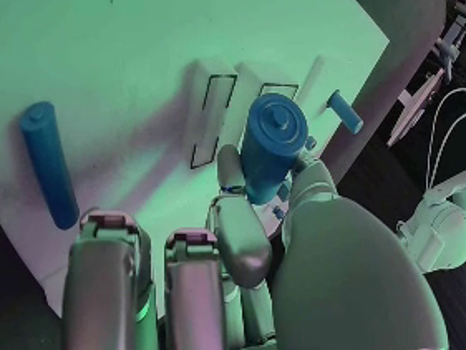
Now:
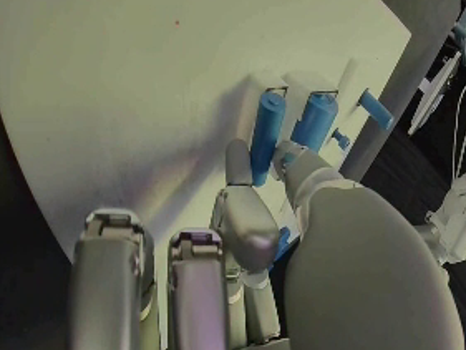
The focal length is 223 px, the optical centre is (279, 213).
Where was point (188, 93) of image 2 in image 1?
[128, 77]
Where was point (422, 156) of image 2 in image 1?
[399, 168]
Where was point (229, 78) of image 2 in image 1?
[174, 64]
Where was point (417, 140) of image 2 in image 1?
[395, 151]
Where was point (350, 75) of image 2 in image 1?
[317, 73]
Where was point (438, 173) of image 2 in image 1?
[415, 185]
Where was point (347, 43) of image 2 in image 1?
[314, 40]
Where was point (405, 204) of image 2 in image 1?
[382, 214]
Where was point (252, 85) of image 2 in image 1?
[199, 73]
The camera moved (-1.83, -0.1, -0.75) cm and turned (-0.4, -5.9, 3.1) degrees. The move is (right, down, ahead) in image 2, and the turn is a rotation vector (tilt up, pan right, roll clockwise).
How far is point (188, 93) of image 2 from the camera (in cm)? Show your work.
In image 1: (128, 77)
Lens distortion: too large to triangulate
Depth ~ 9.0 cm
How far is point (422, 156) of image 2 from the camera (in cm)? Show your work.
In image 1: (399, 168)
Lens distortion: too large to triangulate
Depth ~ 226.9 cm
